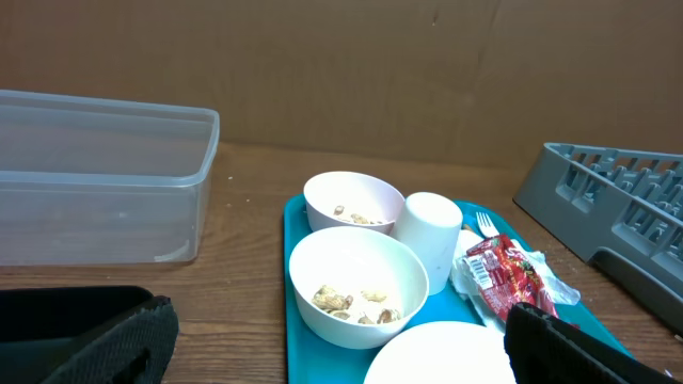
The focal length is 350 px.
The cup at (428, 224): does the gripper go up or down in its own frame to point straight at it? Down.
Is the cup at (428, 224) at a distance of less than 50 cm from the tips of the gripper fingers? Yes.
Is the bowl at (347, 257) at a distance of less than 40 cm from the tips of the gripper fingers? Yes.
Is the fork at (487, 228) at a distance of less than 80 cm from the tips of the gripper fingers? Yes.
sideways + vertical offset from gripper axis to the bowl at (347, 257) Right by 0.4 cm and down by 12.7 cm.
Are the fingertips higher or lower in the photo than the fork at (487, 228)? Lower.
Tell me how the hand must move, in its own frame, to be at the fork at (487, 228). Right by 19.3 cm, down by 17.5 cm and forward by 32.5 cm.
